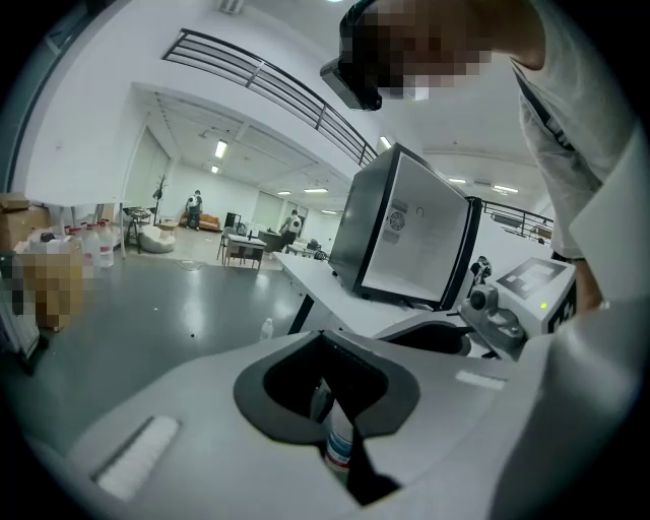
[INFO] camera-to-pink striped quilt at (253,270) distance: Pink striped quilt not found
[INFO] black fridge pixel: (406,233)
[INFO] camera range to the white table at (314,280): 0.51 metres
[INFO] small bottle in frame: YES
